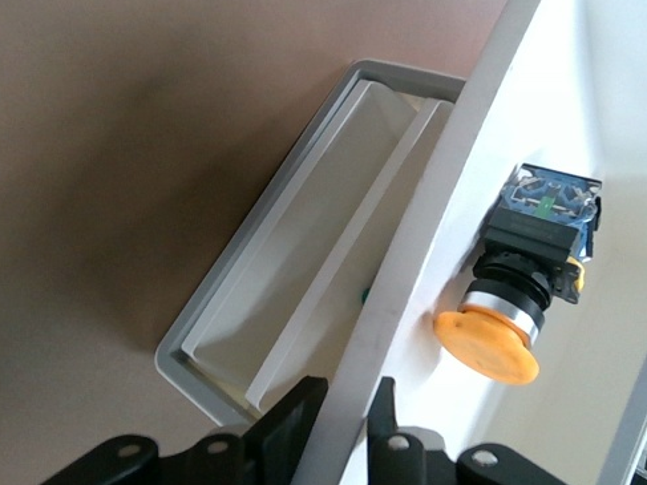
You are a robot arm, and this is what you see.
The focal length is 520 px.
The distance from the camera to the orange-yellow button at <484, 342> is 19cm.
